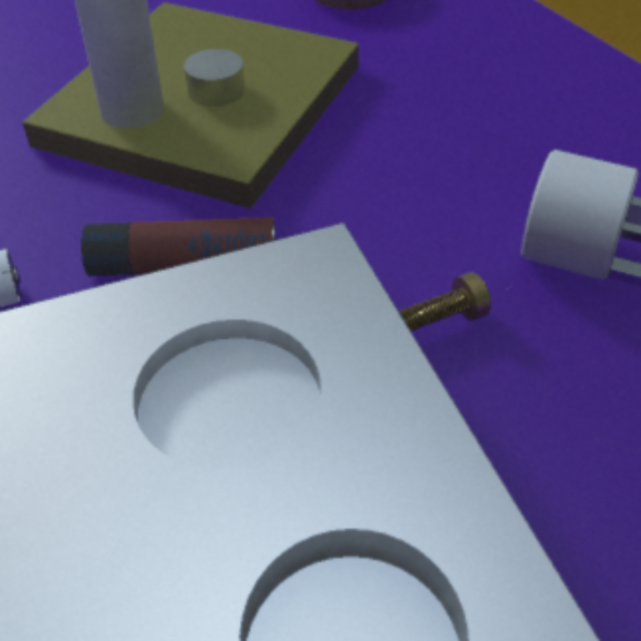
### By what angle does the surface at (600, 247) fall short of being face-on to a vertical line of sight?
85 deg

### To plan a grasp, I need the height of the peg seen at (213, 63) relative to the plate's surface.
1.3 cm

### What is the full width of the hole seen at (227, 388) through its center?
4.8 cm

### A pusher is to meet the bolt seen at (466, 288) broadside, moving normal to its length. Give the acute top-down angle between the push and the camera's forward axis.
25 deg

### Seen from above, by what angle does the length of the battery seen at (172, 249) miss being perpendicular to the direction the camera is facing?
2 deg

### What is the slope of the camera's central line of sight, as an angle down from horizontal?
47 deg

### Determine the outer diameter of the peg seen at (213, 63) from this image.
2.4 cm

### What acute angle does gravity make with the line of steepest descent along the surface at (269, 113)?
90 deg

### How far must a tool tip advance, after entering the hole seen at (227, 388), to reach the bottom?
0.8 cm

